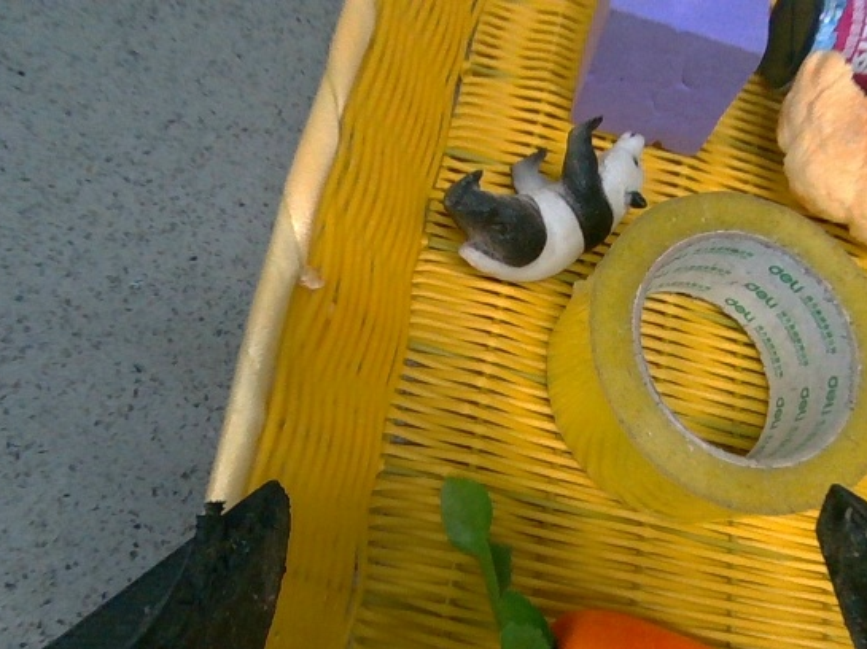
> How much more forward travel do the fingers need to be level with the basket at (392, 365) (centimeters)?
12.0
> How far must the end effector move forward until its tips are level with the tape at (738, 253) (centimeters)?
13.7
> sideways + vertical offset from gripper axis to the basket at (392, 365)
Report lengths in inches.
1.7 to the left, 1.5 down
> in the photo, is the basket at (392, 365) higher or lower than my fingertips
higher
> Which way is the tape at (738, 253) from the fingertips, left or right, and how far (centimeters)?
7.8 to the right
